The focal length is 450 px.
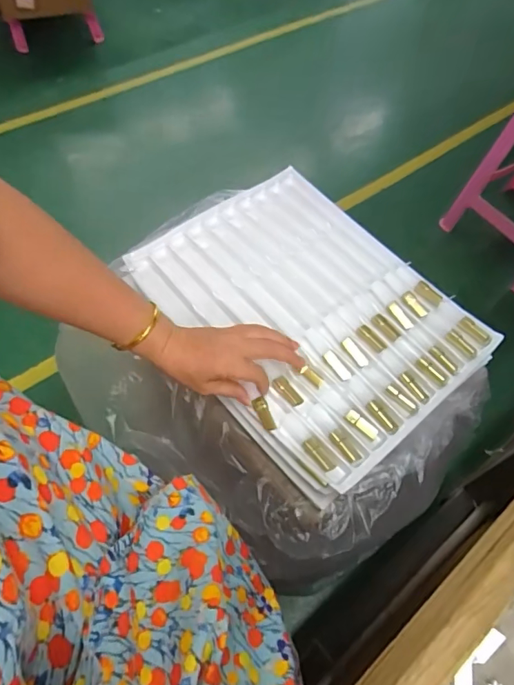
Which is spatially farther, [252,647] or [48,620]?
[252,647]

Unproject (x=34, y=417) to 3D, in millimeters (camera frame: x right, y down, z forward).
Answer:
(-150, 51, 313)

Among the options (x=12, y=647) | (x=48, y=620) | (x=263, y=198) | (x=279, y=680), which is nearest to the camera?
(x=12, y=647)

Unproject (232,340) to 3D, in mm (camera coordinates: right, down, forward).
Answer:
(-25, -2, 467)

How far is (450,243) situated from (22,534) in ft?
4.616

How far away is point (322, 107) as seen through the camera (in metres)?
1.878

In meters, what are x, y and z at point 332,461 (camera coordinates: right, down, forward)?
(0.080, 0.126, 0.476)

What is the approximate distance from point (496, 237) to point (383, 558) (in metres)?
0.989

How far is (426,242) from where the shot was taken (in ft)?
4.617

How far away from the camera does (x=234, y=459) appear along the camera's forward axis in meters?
0.548

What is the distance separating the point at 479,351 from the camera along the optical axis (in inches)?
22.03

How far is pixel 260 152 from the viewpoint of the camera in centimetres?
175.4

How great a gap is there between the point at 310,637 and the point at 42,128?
181.0 cm

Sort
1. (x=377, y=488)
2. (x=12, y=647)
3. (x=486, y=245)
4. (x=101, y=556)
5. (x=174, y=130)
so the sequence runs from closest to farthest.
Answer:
(x=12, y=647) < (x=101, y=556) < (x=377, y=488) < (x=486, y=245) < (x=174, y=130)

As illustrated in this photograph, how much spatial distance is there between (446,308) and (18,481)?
526mm

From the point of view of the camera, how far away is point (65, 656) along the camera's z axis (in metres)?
0.237

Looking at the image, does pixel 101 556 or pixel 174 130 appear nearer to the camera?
pixel 101 556

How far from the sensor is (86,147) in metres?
1.657

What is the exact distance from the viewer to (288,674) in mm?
342

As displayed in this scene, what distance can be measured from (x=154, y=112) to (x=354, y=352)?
5.187ft

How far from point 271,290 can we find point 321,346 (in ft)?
0.329

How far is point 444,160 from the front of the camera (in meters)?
1.511

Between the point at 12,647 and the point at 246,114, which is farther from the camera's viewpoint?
the point at 246,114
